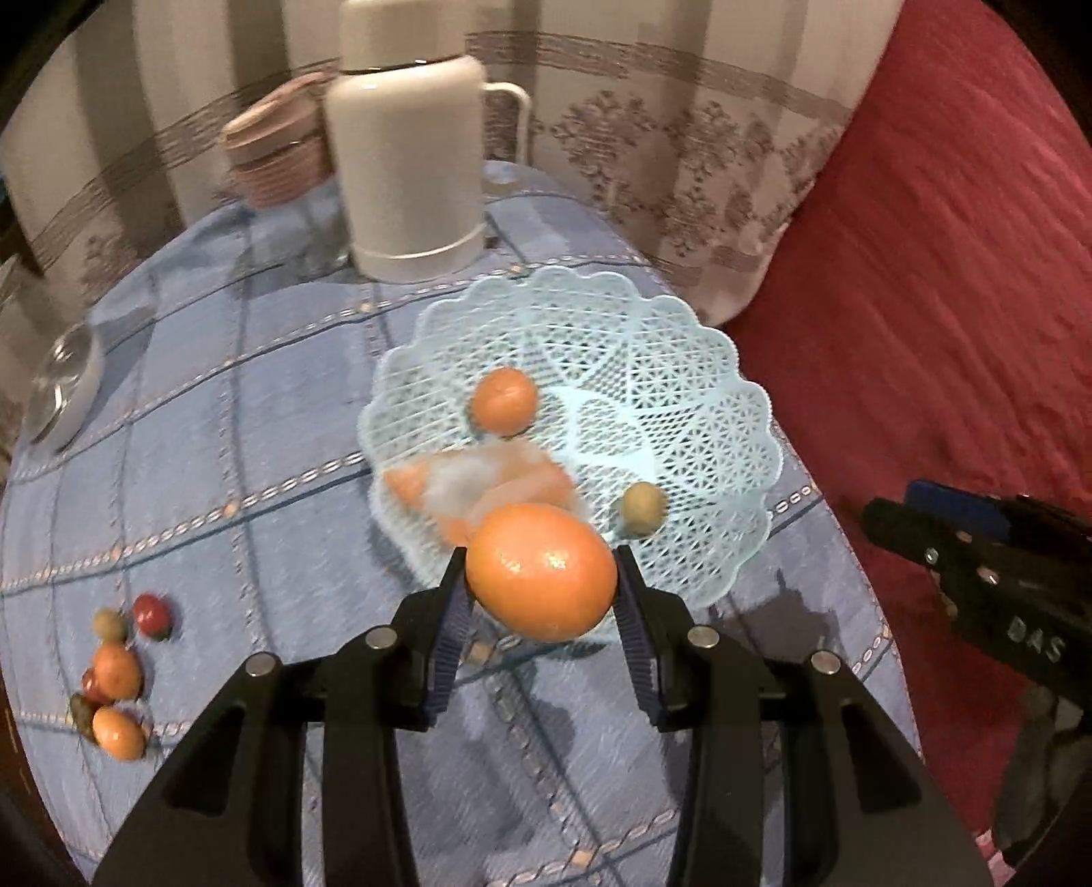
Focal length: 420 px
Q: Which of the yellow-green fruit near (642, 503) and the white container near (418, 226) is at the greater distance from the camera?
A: white container
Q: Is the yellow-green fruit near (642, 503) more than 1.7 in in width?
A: No
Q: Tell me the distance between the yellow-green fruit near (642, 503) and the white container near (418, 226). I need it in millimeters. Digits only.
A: 257
